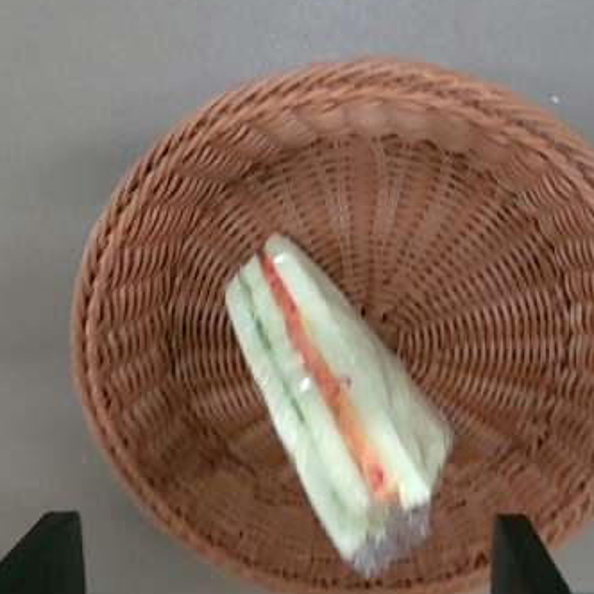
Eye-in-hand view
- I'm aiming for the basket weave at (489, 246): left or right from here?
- right
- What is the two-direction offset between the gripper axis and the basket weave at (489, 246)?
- 88 mm to the right; 47 mm up
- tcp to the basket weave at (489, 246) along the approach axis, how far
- 208 mm
